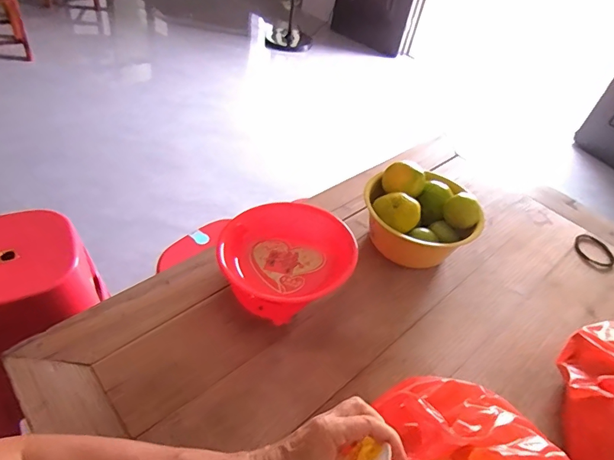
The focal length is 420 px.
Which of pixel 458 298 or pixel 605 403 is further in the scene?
pixel 458 298

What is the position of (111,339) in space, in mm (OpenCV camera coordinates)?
(-259, 145, 539)

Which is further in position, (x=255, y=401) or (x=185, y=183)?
(x=185, y=183)

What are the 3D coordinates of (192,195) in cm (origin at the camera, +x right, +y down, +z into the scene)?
(-58.0, -17.1, 209.3)

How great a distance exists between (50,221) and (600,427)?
108.2 cm

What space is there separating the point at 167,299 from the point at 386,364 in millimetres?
318

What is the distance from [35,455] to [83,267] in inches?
29.40

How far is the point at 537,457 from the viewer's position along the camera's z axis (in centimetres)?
40.9

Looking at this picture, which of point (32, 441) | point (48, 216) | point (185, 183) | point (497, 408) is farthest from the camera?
point (185, 183)

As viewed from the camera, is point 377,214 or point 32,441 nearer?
point 32,441

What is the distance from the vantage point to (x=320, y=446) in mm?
346

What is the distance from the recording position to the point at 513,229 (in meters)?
0.800

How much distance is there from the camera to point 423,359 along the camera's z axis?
22.71 inches

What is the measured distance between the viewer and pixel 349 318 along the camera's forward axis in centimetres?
60.9

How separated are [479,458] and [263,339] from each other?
0.923ft

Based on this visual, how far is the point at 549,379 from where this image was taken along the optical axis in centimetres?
57.8

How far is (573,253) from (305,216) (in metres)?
0.490

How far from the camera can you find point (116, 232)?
186.1 cm

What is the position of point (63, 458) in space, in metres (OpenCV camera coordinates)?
(-0.189, 0.178, 0.315)

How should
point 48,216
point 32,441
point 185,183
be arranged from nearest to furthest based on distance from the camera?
point 32,441 < point 48,216 < point 185,183

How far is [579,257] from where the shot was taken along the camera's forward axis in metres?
0.767

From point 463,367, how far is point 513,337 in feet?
0.340

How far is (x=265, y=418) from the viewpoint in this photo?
0.496 metres
